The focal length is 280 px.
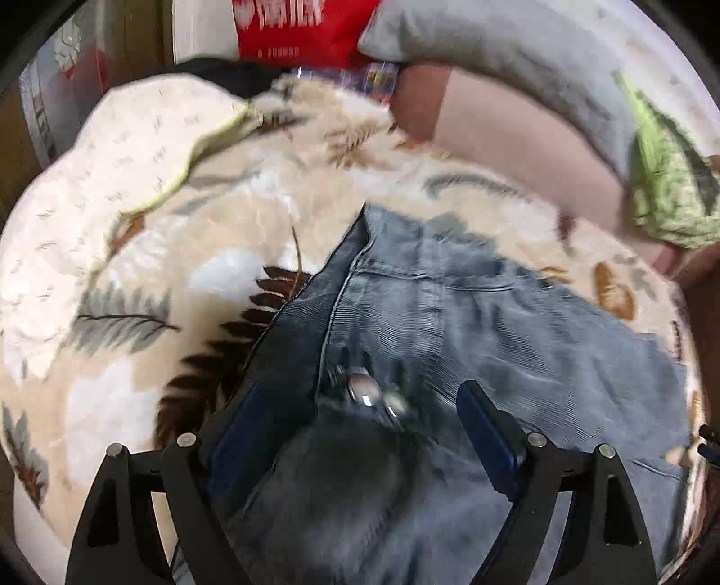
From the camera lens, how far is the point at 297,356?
151 mm

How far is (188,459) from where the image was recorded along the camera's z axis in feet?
0.194

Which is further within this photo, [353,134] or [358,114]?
[358,114]

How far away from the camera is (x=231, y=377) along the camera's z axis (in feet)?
0.483

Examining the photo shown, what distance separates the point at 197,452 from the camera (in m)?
0.063

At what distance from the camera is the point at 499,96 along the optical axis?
336 mm

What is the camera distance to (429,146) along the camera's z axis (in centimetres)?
40.4

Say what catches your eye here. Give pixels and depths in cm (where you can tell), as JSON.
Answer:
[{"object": "pants", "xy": [473, 341]}, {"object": "cream patterned cloth", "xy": [134, 149]}, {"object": "red bag", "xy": [296, 32]}, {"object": "leaf-print blanket", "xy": [149, 279], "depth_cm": 17.3}]

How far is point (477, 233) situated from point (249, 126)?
35.3 centimetres

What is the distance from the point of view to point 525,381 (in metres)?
0.166

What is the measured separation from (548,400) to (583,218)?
0.472m

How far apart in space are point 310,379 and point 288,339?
29mm

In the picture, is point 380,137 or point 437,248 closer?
point 437,248

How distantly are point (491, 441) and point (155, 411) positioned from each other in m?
0.174

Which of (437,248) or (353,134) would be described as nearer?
(437,248)

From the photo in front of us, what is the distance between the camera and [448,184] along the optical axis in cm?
32.6

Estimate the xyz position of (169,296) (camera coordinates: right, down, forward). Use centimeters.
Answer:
(-13.2, -0.8, 16.0)

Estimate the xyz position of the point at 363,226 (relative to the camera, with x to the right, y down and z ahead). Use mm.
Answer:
(4, -73, 238)
